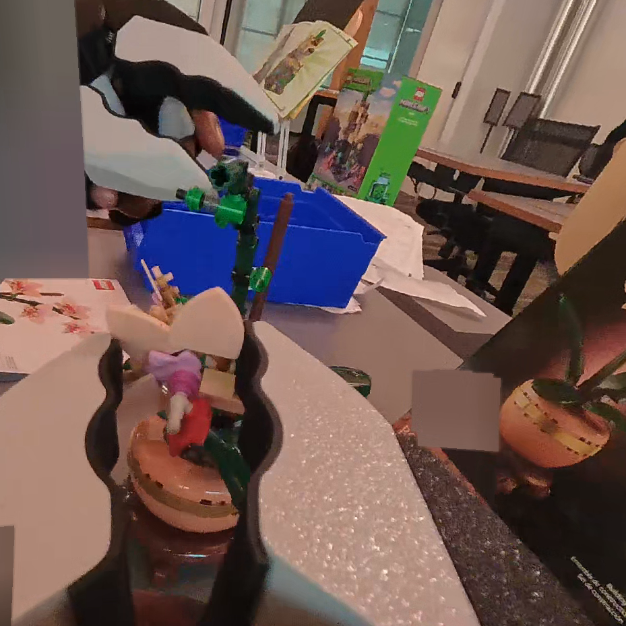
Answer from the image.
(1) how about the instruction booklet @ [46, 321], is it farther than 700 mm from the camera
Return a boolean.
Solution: false
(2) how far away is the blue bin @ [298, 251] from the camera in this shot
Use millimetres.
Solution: 657 mm
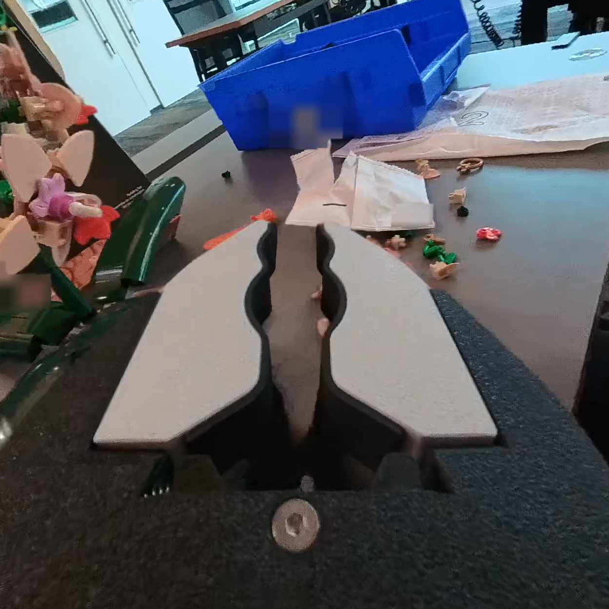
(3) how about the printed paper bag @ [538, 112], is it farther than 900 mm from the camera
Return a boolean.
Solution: false
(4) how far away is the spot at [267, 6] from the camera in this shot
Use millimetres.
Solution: 2093 mm
